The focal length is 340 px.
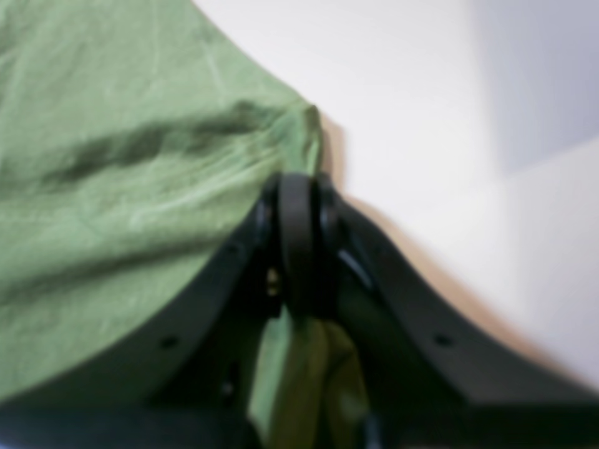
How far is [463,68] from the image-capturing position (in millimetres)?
127

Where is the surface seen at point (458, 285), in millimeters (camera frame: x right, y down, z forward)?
(51, 19, 107)

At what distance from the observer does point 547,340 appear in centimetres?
10.1

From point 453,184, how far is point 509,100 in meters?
0.041

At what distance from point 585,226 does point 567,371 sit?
4.6cm

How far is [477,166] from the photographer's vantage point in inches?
4.56

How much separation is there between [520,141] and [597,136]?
0.091 ft

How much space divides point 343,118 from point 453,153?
0.041m

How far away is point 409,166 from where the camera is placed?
0.119m

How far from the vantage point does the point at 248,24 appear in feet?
0.466

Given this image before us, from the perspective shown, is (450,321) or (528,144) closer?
(450,321)

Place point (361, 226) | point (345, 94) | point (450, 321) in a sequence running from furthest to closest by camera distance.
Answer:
point (345, 94)
point (361, 226)
point (450, 321)

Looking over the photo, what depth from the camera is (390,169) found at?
11.9cm

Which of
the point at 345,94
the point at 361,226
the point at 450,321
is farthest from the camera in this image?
the point at 345,94

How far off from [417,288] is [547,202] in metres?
0.074

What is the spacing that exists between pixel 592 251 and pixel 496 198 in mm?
33

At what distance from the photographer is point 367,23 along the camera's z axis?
135mm

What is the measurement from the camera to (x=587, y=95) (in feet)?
0.396

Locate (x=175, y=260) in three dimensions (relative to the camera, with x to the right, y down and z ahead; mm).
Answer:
(-46, 14, 130)

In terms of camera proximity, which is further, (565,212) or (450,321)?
(565,212)

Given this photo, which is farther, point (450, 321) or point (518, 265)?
point (518, 265)

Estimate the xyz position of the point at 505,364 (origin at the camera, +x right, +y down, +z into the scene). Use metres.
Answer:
(0.032, 0.022, 0.052)

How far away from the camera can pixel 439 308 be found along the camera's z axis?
0.065 meters
